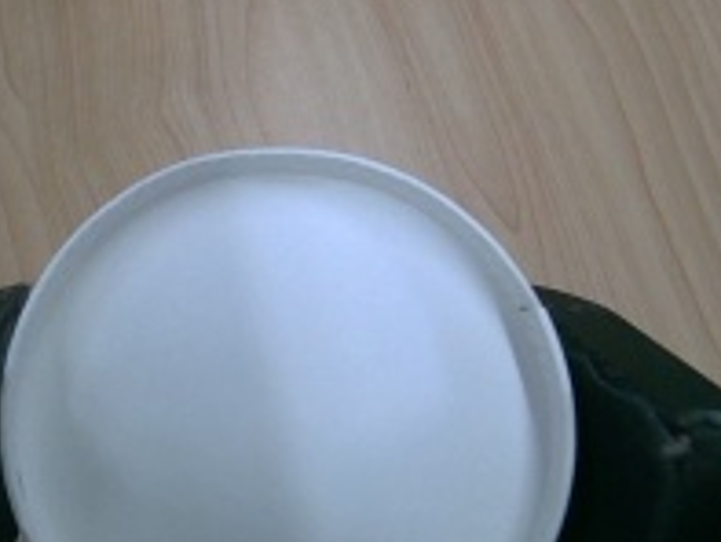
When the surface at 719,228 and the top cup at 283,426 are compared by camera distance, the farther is the surface at 719,228.
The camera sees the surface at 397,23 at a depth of 306 mm.
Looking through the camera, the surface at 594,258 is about 287 mm away.
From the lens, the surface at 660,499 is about 75 mm away.
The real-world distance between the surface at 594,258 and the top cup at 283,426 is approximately 227 mm.
